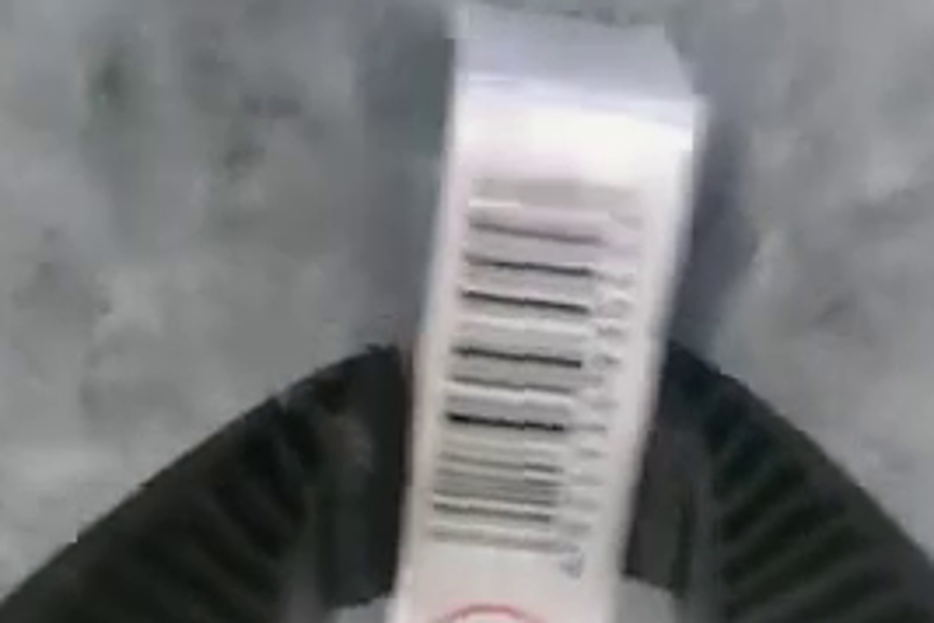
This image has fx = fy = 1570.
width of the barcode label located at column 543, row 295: 1 cm
